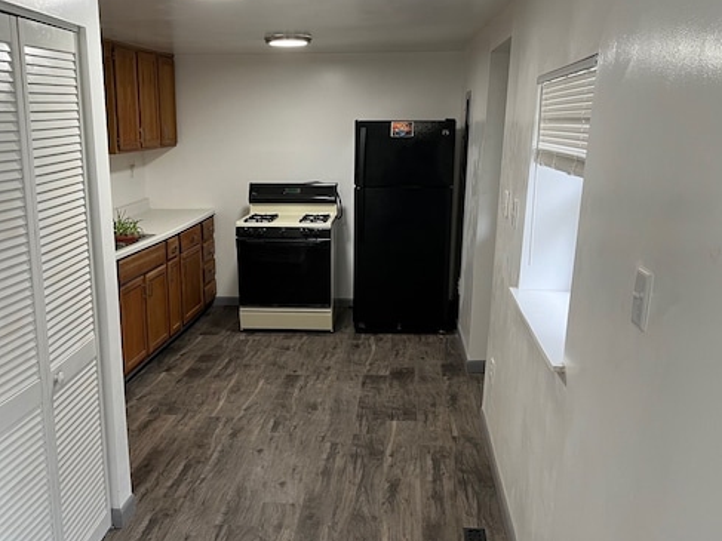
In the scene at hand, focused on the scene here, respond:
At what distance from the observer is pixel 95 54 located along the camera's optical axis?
7.89 ft

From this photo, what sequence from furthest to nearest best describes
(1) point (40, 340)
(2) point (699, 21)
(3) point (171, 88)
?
(3) point (171, 88), (1) point (40, 340), (2) point (699, 21)

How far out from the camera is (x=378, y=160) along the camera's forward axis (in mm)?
5071

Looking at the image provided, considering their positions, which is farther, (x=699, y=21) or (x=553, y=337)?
(x=553, y=337)

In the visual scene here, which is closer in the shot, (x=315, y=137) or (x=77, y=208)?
(x=77, y=208)

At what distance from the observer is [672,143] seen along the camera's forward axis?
1233 millimetres

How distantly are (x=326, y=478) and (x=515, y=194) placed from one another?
62.2 inches

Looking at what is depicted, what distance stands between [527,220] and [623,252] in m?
1.29

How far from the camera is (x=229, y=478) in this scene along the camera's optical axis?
10.4 ft

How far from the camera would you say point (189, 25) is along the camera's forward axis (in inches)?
156

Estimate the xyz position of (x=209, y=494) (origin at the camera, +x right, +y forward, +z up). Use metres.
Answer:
(-0.69, 3.01, -1.02)

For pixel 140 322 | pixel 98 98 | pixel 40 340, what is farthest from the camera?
pixel 140 322

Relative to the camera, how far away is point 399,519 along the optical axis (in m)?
2.85

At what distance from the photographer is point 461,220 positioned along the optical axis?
5.51 m

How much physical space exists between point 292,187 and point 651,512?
4.84 metres

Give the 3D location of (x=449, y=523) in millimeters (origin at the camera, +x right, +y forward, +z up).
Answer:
(373, 2821, -1067)

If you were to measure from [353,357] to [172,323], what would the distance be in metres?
1.37

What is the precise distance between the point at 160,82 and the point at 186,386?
2558 mm

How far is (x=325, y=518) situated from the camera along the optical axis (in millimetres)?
2847

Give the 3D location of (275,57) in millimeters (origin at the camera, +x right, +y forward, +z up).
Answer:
(-733, 5736, 1809)

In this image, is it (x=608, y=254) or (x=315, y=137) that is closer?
(x=608, y=254)

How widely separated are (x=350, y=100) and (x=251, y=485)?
3.67 meters

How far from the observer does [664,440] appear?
119 cm
